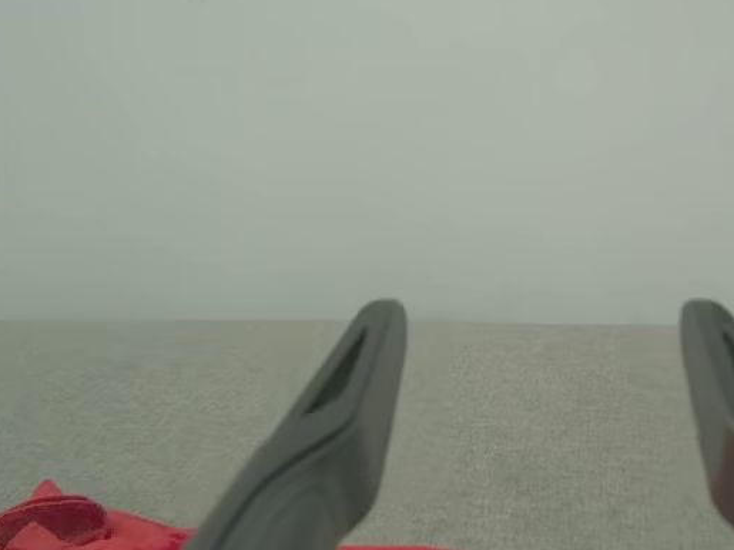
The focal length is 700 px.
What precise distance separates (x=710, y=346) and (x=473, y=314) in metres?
0.648

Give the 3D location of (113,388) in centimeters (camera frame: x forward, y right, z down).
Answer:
(50.1, -16.2, 7.4)

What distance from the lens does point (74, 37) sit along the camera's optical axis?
0.784 metres

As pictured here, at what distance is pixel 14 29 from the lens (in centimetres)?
80.7

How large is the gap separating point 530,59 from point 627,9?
0.317 feet

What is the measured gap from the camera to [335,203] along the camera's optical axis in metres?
0.742

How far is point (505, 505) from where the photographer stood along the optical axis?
0.312m

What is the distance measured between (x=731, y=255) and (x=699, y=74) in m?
0.175

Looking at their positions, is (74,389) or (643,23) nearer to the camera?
(74,389)

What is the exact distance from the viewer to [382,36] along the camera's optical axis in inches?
26.20

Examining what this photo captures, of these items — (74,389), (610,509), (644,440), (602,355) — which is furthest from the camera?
(74,389)

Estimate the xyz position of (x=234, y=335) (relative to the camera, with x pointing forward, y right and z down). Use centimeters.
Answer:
(57.0, -9.9, 4.6)

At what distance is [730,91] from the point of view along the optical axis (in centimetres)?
56.3

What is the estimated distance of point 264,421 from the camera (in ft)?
1.395

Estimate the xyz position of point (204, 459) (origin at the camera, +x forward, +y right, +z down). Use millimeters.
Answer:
(397, -84, 98)

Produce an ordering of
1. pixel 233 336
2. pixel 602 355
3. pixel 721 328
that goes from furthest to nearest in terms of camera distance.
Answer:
pixel 233 336 → pixel 602 355 → pixel 721 328

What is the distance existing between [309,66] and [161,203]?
23.5 centimetres

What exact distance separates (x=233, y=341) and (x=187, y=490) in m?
0.193

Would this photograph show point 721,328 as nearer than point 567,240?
Yes

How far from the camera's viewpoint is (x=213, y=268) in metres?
0.826

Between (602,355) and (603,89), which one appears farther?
(603,89)

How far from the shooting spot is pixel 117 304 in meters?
0.893

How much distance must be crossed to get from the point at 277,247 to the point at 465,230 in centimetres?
20.9
